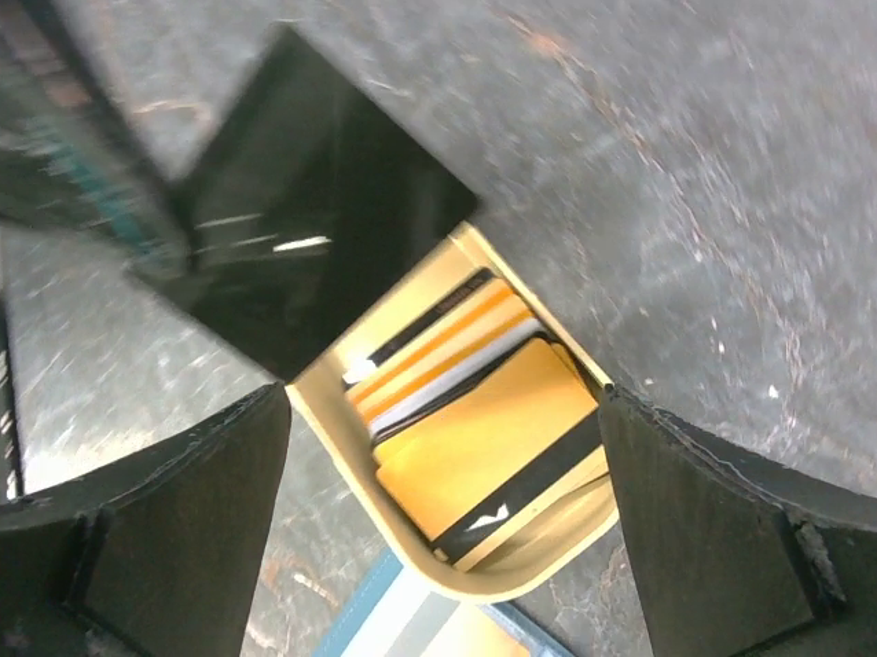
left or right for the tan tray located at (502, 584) Right, as far as I can tell.
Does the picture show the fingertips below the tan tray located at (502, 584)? No.
